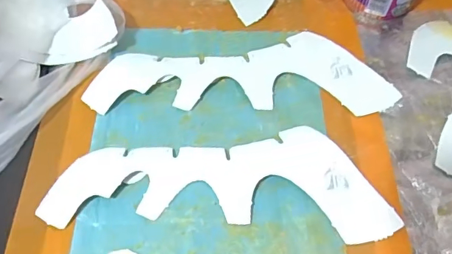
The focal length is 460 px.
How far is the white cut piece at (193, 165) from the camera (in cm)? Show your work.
Edge pixels: (39, 204), (403, 225)
Actual size ≈ 24.9 cm
Size in the image = sqrt((403 - 39)^2 + (225 - 204)^2) = 365 px
Distance = focal length * actual size / size in the image = 460 * 24.9 / 365 = 31.4 cm
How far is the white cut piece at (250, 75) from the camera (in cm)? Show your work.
Edge pixels: (82, 95), (401, 97)
Actual size ≈ 25.1 cm
Size in the image = sqrt((401 - 82)^2 + (97 - 95)^2) = 319 px
Distance = focal length * actual size / size in the image = 460 * 25.1 / 319 = 36.2 cm
